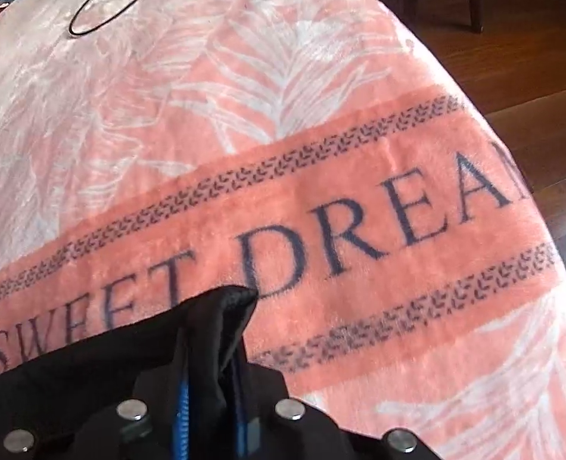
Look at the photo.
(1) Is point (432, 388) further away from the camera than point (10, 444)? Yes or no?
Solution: Yes.
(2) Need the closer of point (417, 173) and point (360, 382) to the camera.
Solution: Point (360, 382).
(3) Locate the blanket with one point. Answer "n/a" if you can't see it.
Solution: (327, 70)
